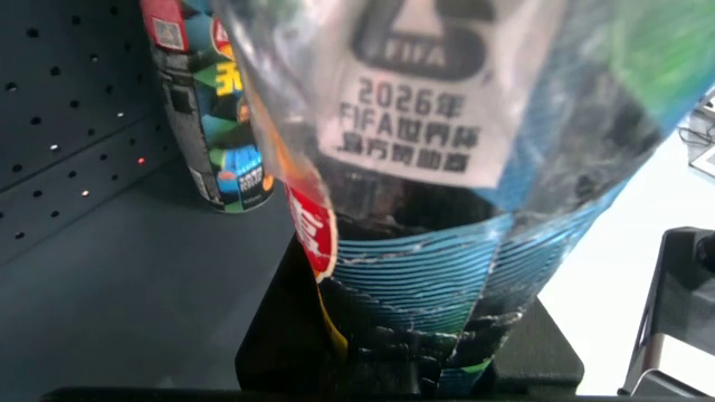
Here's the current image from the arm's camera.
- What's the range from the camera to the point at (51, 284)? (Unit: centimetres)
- About 21.5 cm from the camera.
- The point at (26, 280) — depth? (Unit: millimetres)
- Approximately 208 mm.
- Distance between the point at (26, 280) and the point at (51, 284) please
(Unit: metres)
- Best guess: 0.012 m.
